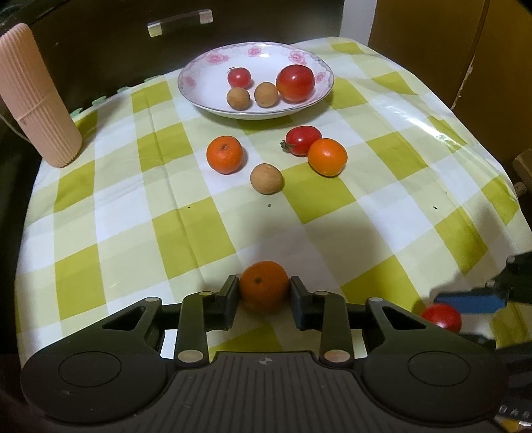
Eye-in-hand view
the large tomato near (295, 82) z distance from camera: 23.0 cm.
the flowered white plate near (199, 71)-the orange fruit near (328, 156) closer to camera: The orange fruit.
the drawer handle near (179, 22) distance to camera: 24.0 cm.
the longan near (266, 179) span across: 2.8 cm.
